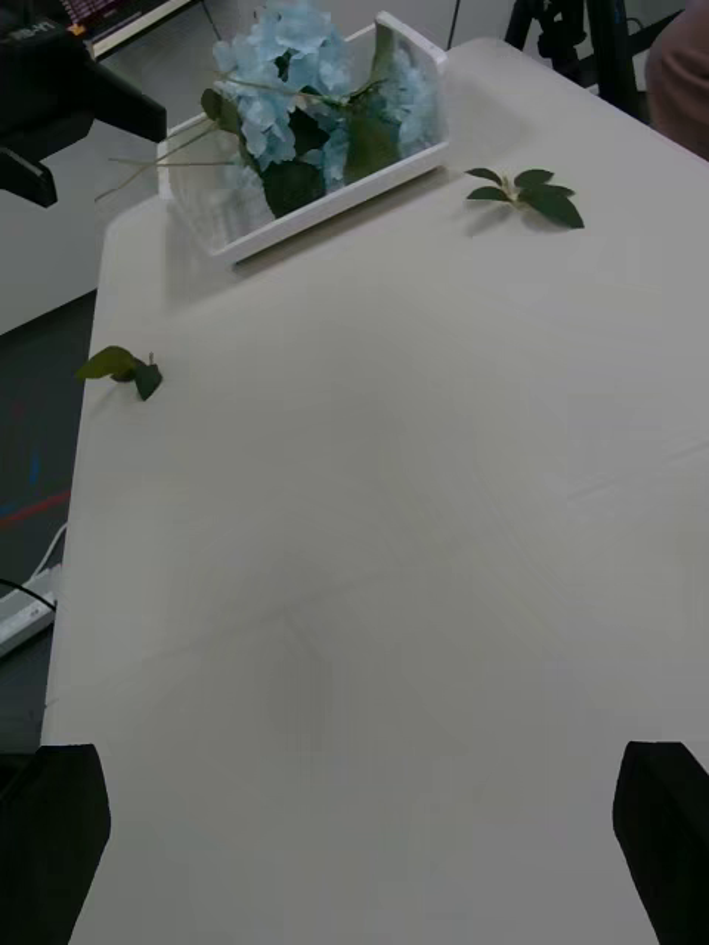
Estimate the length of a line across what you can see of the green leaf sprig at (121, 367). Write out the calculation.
True size: about 8.4 cm
Opposite edges: (91, 357), (162, 382)
Size in the image = sqrt((162 - 91)^2 + (382 - 357)^2) = 75 px
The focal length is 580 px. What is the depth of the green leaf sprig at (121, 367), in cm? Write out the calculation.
Depth = focal length * true size / size in the image = 580 * 8.4 / 75 = 65.0 cm
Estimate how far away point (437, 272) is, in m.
0.62
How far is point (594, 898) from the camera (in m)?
0.28
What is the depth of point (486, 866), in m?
0.30
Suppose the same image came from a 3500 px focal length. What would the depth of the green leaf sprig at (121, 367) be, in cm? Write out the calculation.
Depth = focal length * true size / size in the image = 3500 * 8.4 / 75 = 392.0 cm
